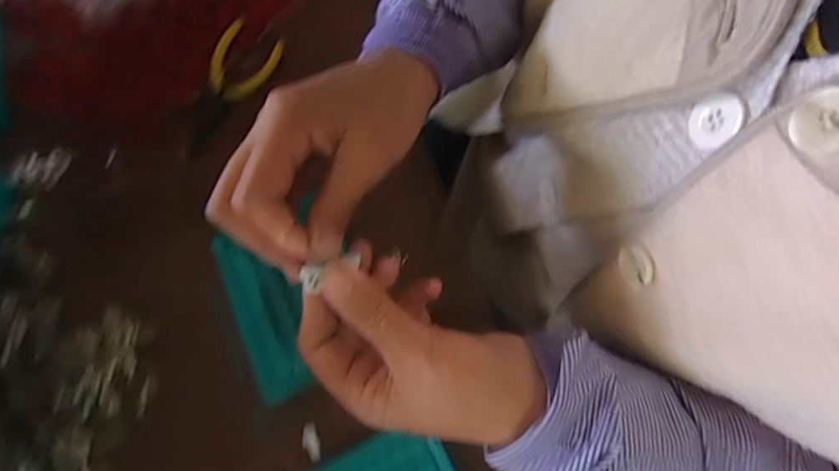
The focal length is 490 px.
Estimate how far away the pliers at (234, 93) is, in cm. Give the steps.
Edge pixels: (283, 38), (188, 156)
True span across the line of sight: about 12.5 cm
Span in pixels = sqrt((283 - 188)^2 + (156 - 38)^2) = 151 px
Depth = focal length * true span / span in pixels = 490 * 12.5 / 151 = 40.6 cm
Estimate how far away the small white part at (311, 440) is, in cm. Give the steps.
Edge pixels: (310, 422), (313, 463)
True span across the line of sight: about 2.9 cm
Span in pixels = sqrt((313 - 310)^2 + (463 - 422)^2) = 41 px
Depth = focal length * true span / span in pixels = 490 * 2.9 / 41 = 34.7 cm
